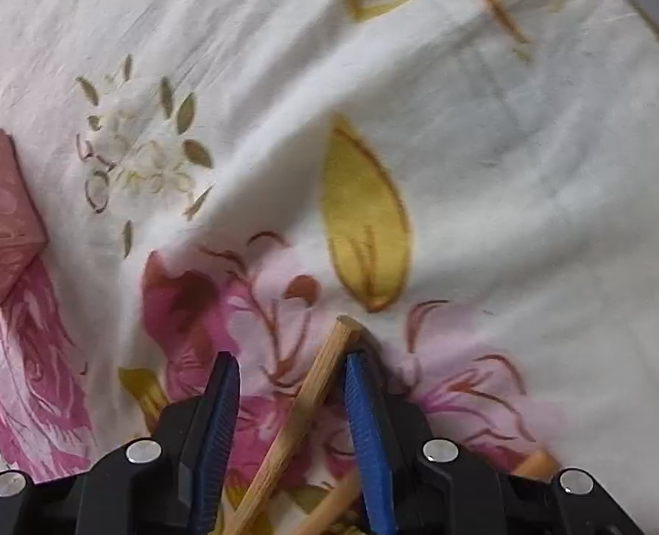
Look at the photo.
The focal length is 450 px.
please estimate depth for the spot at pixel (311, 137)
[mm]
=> 118
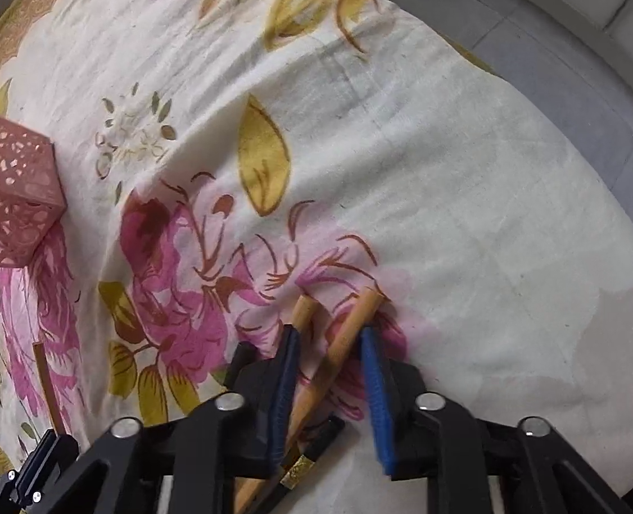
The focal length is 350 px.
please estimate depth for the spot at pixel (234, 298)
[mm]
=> 141
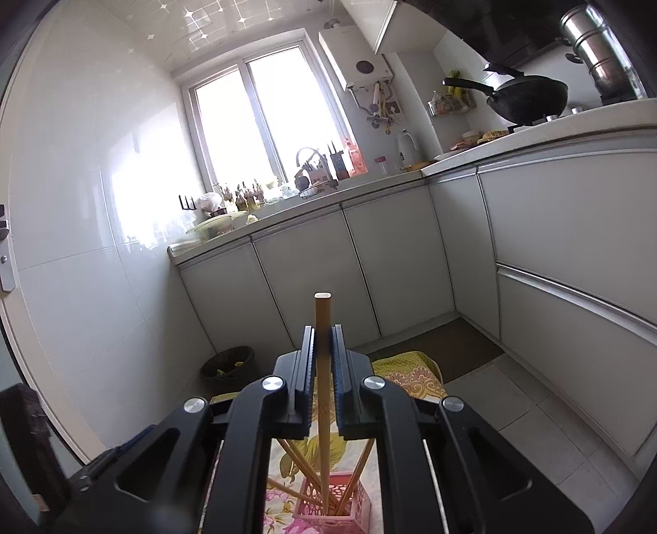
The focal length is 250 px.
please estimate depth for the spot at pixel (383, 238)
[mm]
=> 1053
